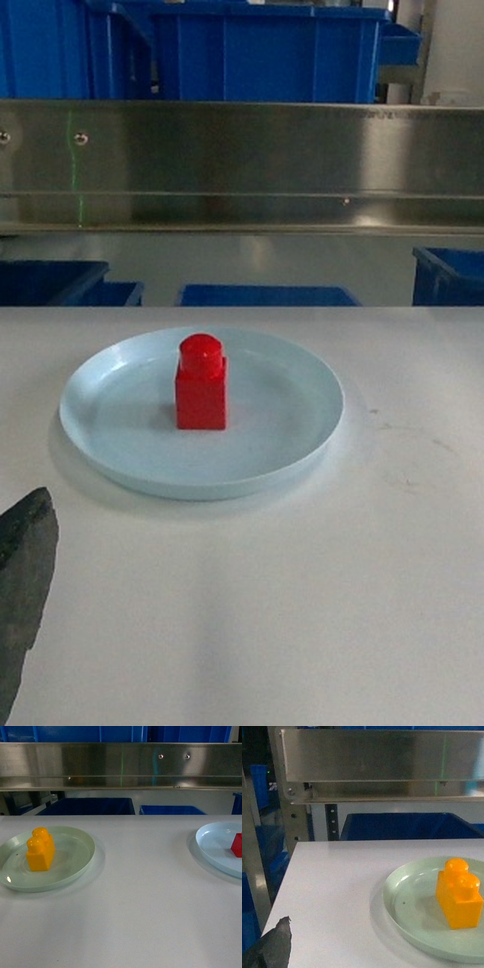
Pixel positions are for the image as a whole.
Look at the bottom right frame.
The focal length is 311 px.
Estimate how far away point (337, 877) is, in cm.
42.6
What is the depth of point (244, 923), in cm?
84.8
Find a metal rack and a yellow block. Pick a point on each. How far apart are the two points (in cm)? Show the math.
Metal rack: at (244, 802), depth: about 54.4 cm
Yellow block: at (458, 893), depth: about 32.1 cm
Offset in the image plane: about 35.6 cm
Depth offset = 54.4 - 32.1 = 22.3 cm
Distance = sqrt(offset in the image plane^2 + depth offset^2) = sqrt(35.6^2 + 22.3^2) = 42.0 cm
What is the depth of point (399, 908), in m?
0.36
